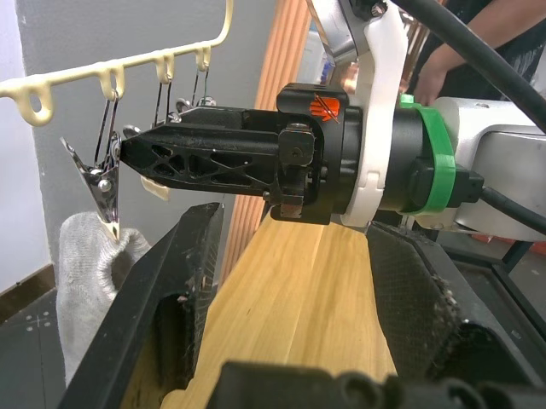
- point x=299, y=344 camera depth (centimetres): 36.9
- estimated depth of point x=357, y=146 (centimetres): 12.4
- nearer to lens (point x=154, y=272 / point x=255, y=152): point x=154, y=272
- point x=115, y=155–point x=299, y=344 distance (centimetres): 31.2
- camera-to-point x=115, y=155 distance (centimetres): 12.7
- point x=488, y=214 vs point x=277, y=322 nearer: point x=488, y=214
- spatial distance point x=255, y=152 to point x=357, y=146 (centimetres): 3.8
- distance point x=154, y=272 to point x=488, y=214 (centimetres): 13.3
